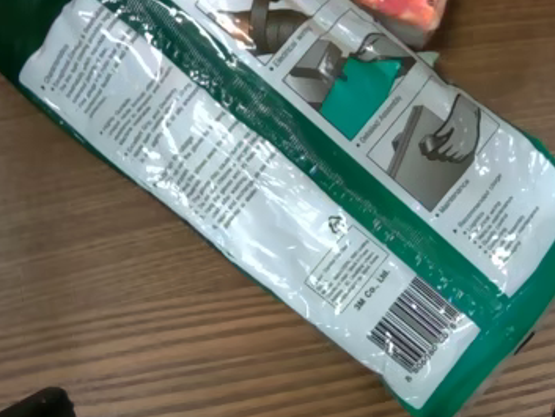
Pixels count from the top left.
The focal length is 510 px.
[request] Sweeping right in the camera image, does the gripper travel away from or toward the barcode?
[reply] toward
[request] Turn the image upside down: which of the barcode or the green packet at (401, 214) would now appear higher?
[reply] the barcode
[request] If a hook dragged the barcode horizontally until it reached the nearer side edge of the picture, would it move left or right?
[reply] right
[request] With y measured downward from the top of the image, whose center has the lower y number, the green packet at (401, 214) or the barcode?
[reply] the green packet
